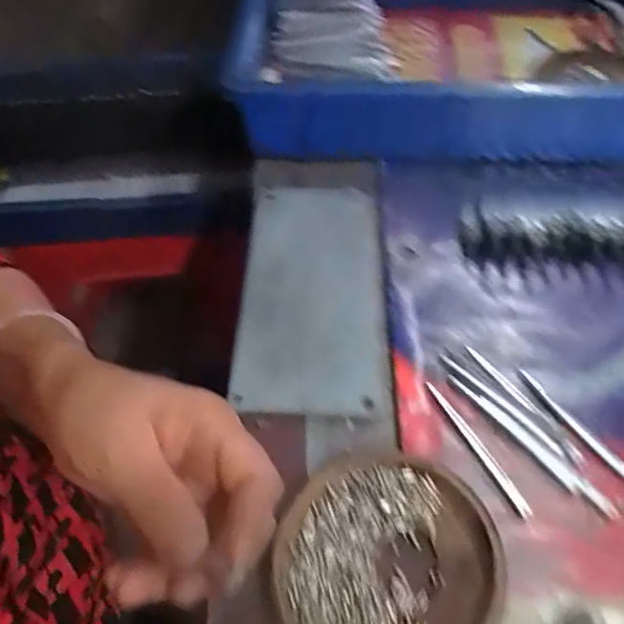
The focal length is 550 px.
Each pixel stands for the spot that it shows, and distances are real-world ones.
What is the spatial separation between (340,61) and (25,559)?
0.48m

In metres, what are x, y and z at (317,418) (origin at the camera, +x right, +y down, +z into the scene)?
(0.003, 0.065, 0.335)

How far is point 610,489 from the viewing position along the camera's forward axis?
308 millimetres

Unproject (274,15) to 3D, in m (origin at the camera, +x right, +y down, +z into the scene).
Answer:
(-0.037, -0.290, 0.535)

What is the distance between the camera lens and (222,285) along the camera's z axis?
67.5 cm

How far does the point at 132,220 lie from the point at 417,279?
386mm

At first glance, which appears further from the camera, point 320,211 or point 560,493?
point 320,211

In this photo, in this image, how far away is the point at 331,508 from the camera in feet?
0.97

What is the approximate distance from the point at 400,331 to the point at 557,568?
16.2cm

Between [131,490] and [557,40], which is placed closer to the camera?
[131,490]

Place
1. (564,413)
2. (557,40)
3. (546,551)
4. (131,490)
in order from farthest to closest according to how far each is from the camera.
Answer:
(557,40), (564,413), (546,551), (131,490)

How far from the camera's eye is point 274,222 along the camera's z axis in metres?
0.42

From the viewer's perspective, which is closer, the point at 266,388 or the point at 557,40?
the point at 266,388

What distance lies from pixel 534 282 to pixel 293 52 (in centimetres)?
32.6

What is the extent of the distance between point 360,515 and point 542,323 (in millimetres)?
182

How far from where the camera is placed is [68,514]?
0.34 m

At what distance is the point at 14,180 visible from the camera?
0.67m

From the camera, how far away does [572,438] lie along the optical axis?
32.5 centimetres

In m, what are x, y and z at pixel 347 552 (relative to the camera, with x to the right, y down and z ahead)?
(0.019, 0.126, 0.286)

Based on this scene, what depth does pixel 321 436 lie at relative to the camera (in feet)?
1.08

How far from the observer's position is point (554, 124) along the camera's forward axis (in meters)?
0.42

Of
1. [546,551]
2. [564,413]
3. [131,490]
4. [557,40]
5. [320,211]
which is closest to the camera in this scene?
[131,490]
